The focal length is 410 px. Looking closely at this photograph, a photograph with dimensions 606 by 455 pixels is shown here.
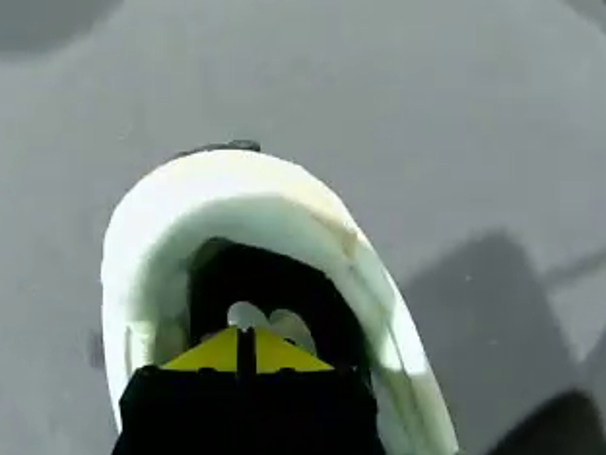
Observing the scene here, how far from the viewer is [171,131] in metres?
0.19

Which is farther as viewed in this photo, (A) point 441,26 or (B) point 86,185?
(A) point 441,26

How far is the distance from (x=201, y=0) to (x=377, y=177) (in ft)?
0.46

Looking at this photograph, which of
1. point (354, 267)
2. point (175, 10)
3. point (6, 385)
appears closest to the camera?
point (354, 267)

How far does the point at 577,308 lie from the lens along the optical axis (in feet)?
0.62

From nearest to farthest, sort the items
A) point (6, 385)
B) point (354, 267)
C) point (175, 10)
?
point (354, 267) < point (6, 385) < point (175, 10)

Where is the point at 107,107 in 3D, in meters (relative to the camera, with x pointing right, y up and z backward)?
(-0.100, 0.060, -0.187)

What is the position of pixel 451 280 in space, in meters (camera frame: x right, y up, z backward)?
(0.071, -0.027, -0.187)

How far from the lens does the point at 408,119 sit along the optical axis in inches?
7.86

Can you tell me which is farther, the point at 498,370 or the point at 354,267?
the point at 498,370

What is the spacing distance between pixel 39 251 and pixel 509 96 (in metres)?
0.27

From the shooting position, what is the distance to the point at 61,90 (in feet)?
0.61

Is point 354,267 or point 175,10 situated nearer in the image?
point 354,267

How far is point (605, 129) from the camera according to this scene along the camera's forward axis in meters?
0.21

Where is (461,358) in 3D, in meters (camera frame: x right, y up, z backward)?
(0.076, -0.064, -0.181)

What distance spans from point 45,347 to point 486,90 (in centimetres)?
26.8

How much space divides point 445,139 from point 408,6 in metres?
0.09

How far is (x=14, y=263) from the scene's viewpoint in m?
0.17

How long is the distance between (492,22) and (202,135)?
193mm

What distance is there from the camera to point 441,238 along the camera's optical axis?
19.0cm

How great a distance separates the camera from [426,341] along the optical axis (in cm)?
18.1

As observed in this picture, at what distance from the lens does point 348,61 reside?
7.99 inches

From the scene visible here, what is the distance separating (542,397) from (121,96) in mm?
275
